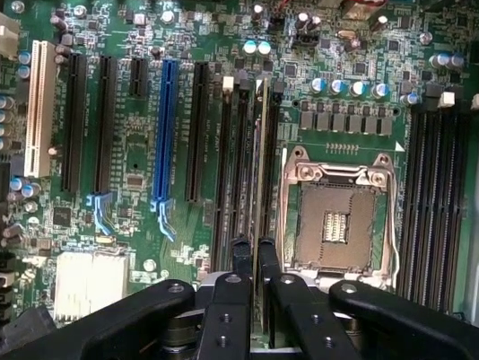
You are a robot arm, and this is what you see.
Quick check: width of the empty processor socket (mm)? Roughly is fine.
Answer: 47 mm
